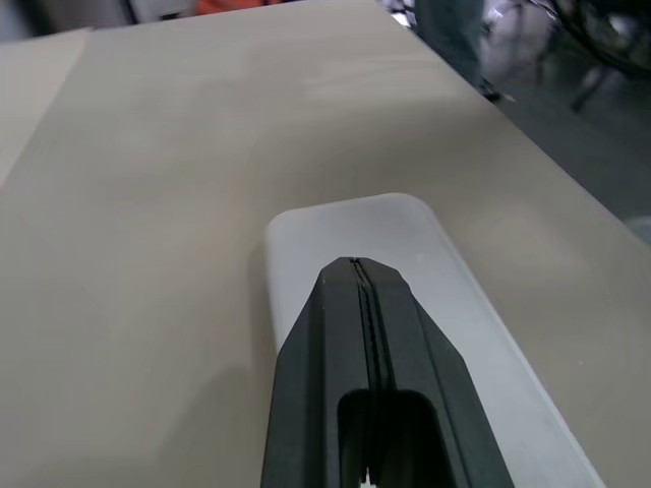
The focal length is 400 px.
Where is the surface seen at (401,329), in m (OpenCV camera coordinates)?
(0.013, 0.014, 0.067)

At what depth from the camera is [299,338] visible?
6.8cm

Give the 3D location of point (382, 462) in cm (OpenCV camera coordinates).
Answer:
(1.0, 3.6, 6.6)

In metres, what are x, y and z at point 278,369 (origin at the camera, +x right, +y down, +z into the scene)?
(-0.007, 0.020, 0.064)

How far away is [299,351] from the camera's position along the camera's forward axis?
0.07 meters

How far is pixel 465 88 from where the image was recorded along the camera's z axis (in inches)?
14.69

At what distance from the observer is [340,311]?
0.07 metres

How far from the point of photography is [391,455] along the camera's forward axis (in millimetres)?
64

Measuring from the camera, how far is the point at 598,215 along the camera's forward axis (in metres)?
0.25

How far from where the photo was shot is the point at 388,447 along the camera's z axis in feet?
0.21

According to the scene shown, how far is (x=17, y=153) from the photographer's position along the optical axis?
0.36 metres

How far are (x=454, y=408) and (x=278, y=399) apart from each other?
0.03 metres

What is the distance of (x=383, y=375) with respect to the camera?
0.06m
